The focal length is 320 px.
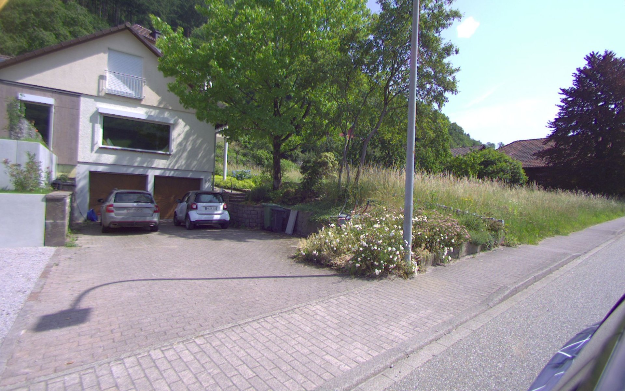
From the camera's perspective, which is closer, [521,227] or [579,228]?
[521,227]

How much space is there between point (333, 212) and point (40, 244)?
7995 millimetres

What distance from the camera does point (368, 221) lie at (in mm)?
7196

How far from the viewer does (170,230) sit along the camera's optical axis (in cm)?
1202

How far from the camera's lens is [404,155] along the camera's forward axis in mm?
23517

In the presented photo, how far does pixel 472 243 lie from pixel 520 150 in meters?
48.3

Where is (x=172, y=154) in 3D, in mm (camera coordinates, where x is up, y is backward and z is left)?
(1805, -16213, 6805)

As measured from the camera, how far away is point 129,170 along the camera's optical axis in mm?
15157

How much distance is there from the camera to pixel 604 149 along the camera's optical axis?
2852cm

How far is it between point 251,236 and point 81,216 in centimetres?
874

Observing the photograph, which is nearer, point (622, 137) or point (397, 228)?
point (397, 228)

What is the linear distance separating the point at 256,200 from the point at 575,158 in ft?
122

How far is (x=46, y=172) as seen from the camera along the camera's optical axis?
10551mm

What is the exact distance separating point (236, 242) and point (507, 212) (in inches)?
338

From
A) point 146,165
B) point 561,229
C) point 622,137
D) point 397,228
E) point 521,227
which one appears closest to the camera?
point 397,228

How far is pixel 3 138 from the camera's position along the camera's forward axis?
8744mm

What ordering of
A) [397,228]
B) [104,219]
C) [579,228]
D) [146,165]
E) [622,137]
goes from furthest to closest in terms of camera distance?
[622,137] → [146,165] → [579,228] → [104,219] → [397,228]

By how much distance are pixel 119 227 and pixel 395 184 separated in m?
10.3

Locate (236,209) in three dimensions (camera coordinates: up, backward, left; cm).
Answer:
(-75, -1458, 326)

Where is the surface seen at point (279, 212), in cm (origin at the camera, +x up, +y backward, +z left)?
(-78, -1253, 112)

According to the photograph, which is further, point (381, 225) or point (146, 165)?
point (146, 165)

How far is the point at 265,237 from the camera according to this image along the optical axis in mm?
10729

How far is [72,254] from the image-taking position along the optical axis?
276 inches
